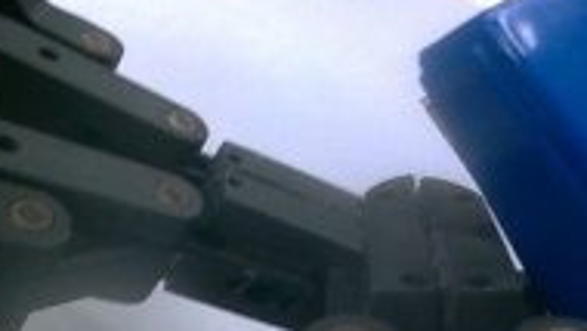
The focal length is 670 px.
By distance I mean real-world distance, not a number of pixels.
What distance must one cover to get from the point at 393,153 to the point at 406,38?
7.8 cm

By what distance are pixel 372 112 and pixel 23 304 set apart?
0.165m

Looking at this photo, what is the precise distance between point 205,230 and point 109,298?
0.057ft

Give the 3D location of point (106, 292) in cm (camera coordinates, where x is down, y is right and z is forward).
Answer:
(1.9, -2.7, 10.1)

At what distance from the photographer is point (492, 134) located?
7.7 cm

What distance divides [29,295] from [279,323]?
4.2 cm

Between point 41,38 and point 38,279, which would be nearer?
point 38,279

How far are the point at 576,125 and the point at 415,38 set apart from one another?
0.215m

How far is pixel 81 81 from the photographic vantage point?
4.47 inches

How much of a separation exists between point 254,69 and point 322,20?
0.049m

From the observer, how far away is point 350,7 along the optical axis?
11.84 inches

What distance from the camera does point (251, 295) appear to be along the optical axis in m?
0.111

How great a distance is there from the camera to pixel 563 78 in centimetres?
7.2

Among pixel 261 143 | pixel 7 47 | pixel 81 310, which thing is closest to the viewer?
pixel 7 47

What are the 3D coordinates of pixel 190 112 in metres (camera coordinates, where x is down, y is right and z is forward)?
(-0.009, -0.018, 0.121)

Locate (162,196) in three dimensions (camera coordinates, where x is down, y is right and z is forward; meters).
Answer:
(0.005, -0.019, 0.100)

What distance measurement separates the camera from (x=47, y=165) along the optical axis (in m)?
0.093

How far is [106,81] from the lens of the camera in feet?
0.383

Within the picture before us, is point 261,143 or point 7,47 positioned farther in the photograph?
point 261,143

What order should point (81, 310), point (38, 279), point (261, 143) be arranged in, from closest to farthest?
point (38, 279) → point (81, 310) → point (261, 143)

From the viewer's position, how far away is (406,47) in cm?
27.4

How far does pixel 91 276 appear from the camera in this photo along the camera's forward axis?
0.097 metres

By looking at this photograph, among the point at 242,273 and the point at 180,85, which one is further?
the point at 180,85
